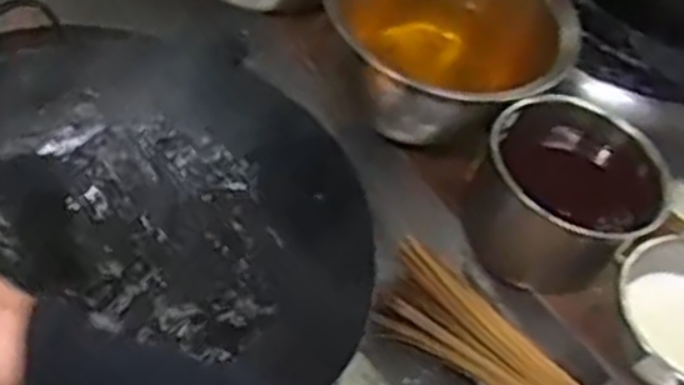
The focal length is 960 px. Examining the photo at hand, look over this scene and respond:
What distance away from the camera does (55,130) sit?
91.5cm

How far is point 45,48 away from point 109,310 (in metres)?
0.263

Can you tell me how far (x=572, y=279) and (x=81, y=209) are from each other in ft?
1.660

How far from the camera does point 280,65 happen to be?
1.145 meters

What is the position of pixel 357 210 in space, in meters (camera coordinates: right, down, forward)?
(0.011, 0.017, 0.876)

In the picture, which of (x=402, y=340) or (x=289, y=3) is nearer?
(x=402, y=340)

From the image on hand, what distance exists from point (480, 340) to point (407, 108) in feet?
0.797

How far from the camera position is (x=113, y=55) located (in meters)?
0.929

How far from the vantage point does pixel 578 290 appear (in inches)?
40.88

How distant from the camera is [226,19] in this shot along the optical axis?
115.1 cm

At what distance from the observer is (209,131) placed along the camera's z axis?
929 mm

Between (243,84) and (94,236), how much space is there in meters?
0.205

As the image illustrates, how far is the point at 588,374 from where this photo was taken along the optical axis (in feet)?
3.153

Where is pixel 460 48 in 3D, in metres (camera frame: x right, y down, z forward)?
(0.128, -0.161, 1.129)

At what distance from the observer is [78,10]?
1218mm

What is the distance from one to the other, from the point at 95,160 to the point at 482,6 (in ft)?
1.519

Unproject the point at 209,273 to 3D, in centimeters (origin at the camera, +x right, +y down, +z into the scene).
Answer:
(-12.5, 7.5, 89.3)

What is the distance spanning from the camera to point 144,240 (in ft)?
2.968

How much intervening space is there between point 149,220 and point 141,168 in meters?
0.055
